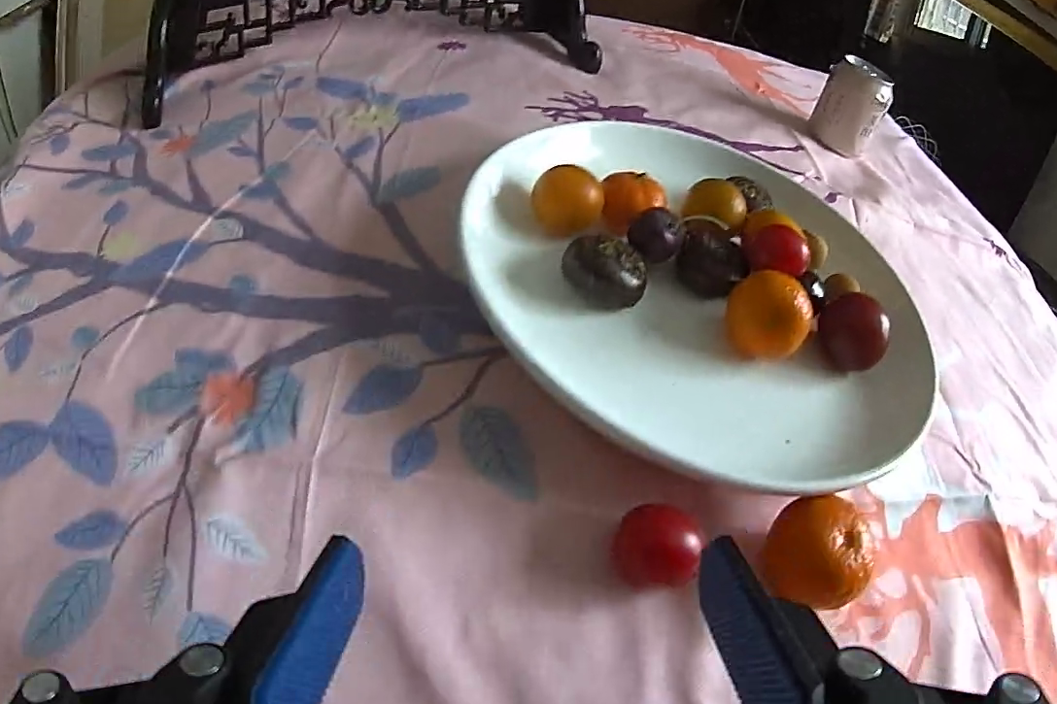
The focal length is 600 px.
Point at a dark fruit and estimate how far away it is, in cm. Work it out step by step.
Pixel: (601, 264)
Opposite edges: (575, 240), (637, 301)
Size in pixels = √((637 - 575)² + (301 - 240)²) = 87 px
Physical size ≈ 3.9 cm
Depth = focal length · physical size / size in pixels = 600 · 3.9 / 87 = 26.9 cm
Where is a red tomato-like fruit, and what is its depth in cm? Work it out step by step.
Pixel: (655, 550)
Opposite edges: (658, 504), (658, 586)
Size in pixels = 586 - 504 = 82 px
Physical size ≈ 2.8 cm
Depth = focal length · physical size / size in pixels = 600 · 2.8 / 82 = 20.5 cm
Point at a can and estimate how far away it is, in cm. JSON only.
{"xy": [860, 93], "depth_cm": 43.5}
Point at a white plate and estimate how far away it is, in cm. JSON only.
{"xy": [655, 379], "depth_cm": 25.4}
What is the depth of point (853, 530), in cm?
19.0
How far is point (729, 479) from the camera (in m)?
0.193
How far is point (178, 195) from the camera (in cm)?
29.5
